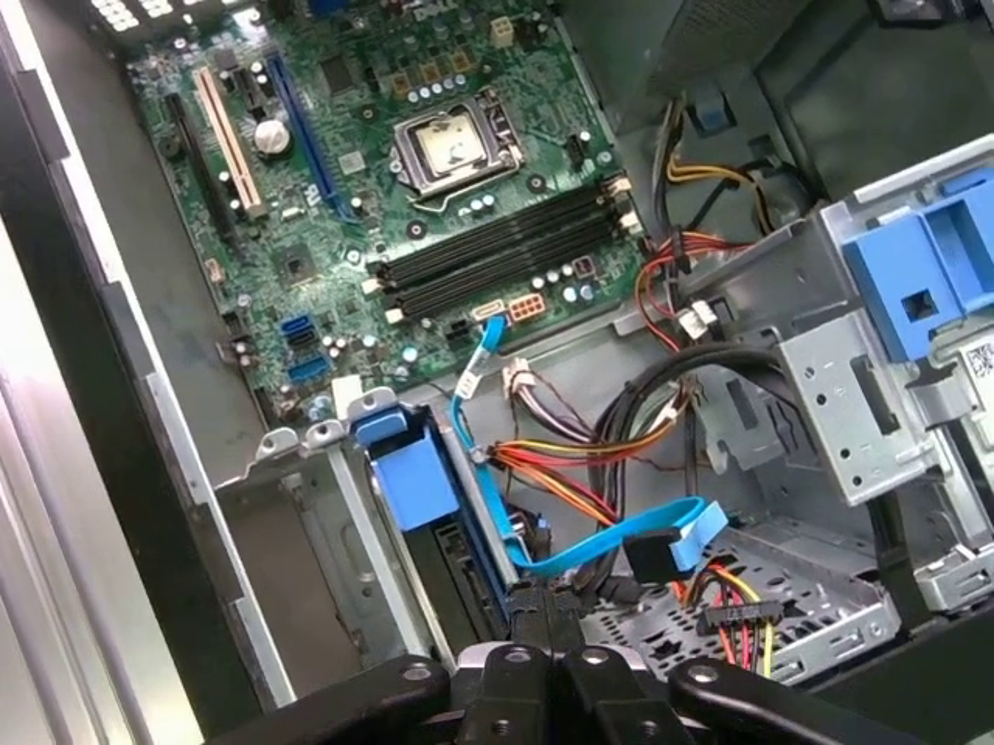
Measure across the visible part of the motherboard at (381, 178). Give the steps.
True size ≈ 24.7 cm
Endpoints: (193, 243), (594, 105)
Apparent size = √((594 - 193)² + (243 - 105)²) = 424 px
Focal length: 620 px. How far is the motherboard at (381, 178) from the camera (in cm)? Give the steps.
Distance = focal length · true size / apparent size = 620 · 24.7 / 424 = 36.1 cm
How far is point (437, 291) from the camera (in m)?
0.35
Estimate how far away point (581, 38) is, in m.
0.36
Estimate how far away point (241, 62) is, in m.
0.36
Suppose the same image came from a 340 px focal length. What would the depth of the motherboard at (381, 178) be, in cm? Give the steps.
Distance = focal length · true size / apparent size = 340 · 24.7 / 424 = 19.8 cm
